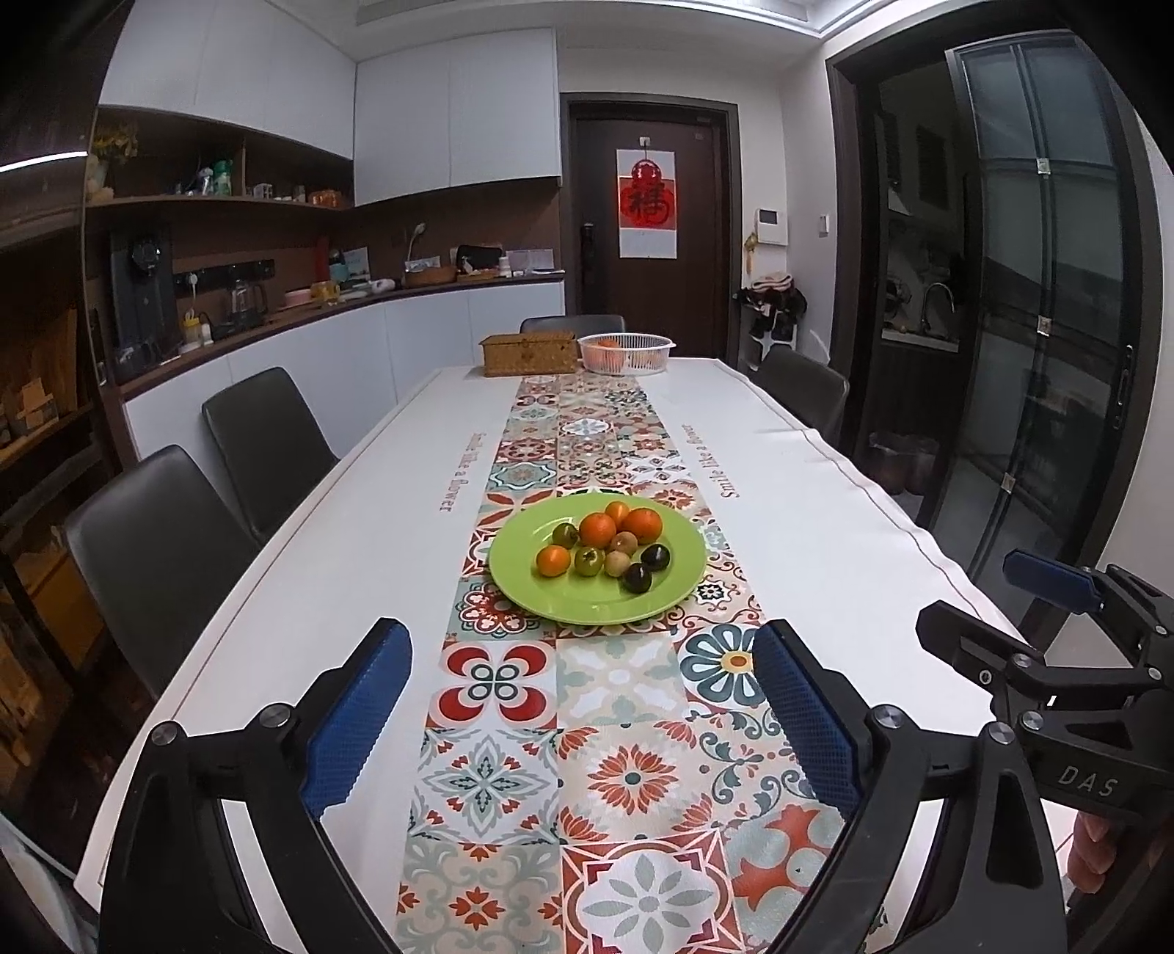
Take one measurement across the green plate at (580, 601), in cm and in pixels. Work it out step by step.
Physical span ~ 21.6 cm
Opposite edges: (489, 559), (706, 559)
Span in pixels = 706 - 489 = 217 px
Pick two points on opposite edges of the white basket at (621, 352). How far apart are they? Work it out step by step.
Physical span ~ 23.2 cm
Opposite edges: (581, 354), (668, 354)
Span in pixels = 668 - 581 = 87 px
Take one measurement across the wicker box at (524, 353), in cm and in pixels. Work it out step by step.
Physical span ~ 25.1 cm
Opposite edges: (483, 355), (576, 351)
Span in pixels = sqrt((576 - 483)**2 + (355 - 351)**2) = 93 px
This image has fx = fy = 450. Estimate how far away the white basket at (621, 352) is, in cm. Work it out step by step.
Depth = focal length * physical span / span in pixels = 450 * 23.2 / 87 = 120.0 cm
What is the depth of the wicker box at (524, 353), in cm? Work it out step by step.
Depth = focal length * physical span / span in pixels = 450 * 25.1 / 93 = 121.5 cm
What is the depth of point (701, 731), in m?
0.286
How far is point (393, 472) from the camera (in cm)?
67.8
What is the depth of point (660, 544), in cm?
47.6
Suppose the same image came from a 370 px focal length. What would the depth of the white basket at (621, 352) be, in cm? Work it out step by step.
Depth = focal length * physical span / span in pixels = 370 * 23.2 / 87 = 98.7 cm
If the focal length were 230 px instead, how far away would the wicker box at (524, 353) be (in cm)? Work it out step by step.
Depth = focal length * physical span / span in pixels = 230 * 25.1 / 93 = 62.1 cm
